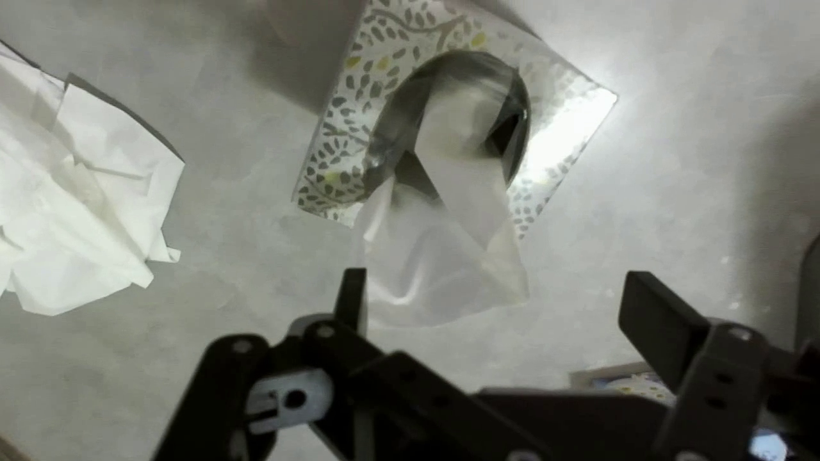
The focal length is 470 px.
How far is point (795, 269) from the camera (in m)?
0.388
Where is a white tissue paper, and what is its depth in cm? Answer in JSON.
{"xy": [439, 257], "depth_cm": 18.4}
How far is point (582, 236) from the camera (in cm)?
38.3
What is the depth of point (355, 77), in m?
0.200
